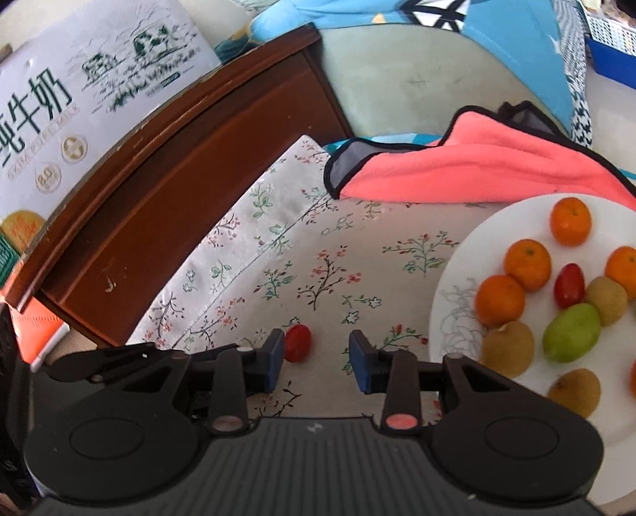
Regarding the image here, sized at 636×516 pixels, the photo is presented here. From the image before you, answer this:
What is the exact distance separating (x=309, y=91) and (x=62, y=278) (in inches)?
15.09

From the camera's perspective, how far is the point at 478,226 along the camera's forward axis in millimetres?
186

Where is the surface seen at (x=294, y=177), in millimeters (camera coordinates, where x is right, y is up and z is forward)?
(-23, 107, 342)

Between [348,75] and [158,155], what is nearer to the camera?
[158,155]

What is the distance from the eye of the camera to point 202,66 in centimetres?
30.7

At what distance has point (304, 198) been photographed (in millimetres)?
337

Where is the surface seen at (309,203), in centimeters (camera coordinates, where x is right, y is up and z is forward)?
(-0.6, 7.3, 33.3)

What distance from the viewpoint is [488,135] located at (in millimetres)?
205

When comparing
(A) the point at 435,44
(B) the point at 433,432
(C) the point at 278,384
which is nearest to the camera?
(B) the point at 433,432

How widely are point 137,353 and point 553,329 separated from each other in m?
0.26

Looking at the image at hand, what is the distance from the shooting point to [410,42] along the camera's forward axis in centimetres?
24.2

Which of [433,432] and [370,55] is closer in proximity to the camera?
[433,432]

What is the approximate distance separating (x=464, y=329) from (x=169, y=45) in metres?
0.43

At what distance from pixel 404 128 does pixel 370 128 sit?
6.1 centimetres

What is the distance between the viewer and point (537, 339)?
0.418 ft

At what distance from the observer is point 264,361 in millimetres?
98

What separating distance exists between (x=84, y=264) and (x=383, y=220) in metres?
0.31

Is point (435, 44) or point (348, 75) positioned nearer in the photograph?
point (435, 44)

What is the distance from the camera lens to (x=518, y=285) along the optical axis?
13.4cm

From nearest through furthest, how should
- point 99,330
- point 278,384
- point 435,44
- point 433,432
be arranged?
1. point 433,432
2. point 278,384
3. point 435,44
4. point 99,330

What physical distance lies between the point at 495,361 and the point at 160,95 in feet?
1.32

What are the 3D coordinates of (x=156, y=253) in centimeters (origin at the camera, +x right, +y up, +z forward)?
(-17.4, 1.5, 29.7)

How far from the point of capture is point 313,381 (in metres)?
0.19
